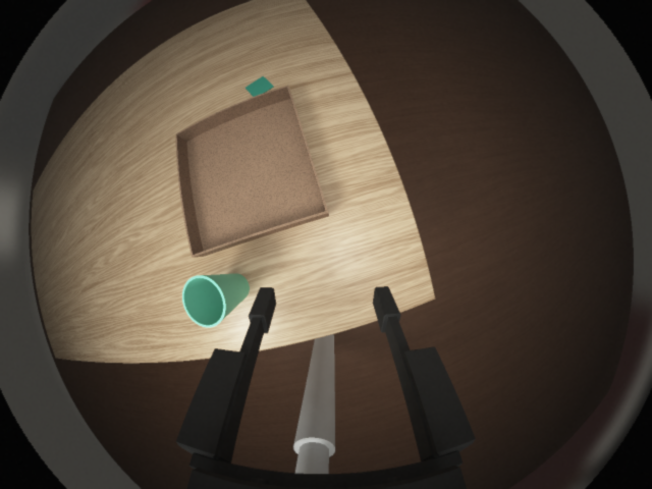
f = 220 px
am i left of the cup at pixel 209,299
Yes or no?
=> no
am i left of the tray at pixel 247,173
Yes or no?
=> no
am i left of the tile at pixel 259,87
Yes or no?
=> no
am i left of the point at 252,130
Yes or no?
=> no
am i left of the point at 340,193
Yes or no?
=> yes
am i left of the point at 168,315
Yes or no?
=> no
